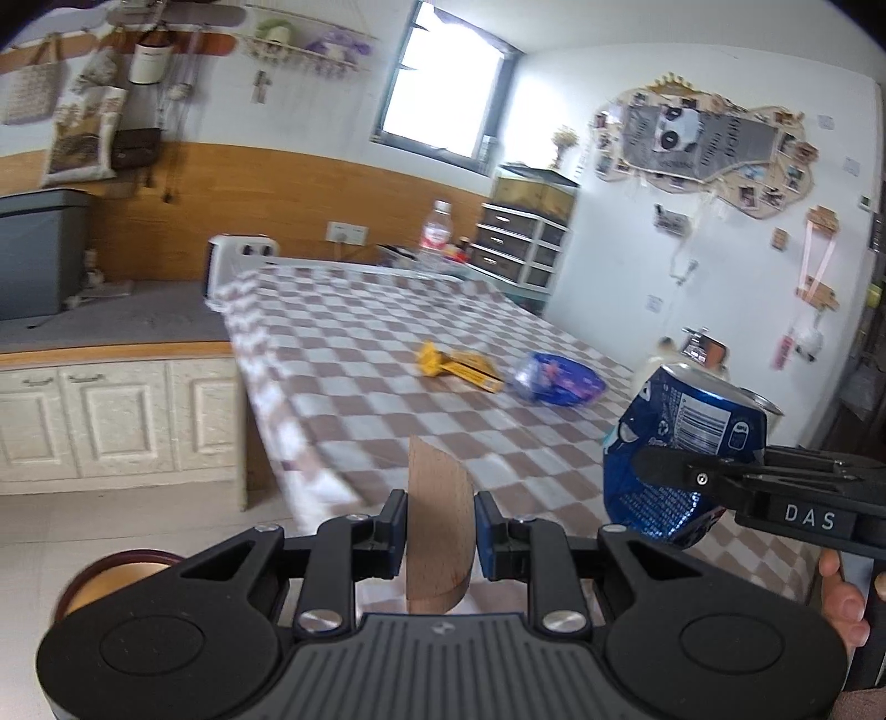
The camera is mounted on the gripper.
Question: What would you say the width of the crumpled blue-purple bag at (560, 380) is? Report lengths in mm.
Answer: 62 millimeters

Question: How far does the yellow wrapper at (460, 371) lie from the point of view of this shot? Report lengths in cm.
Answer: 48.4 centimeters

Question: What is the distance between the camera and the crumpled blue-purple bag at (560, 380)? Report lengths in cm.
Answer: 50.0 centimeters

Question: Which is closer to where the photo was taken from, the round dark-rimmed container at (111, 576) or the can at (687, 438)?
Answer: the can

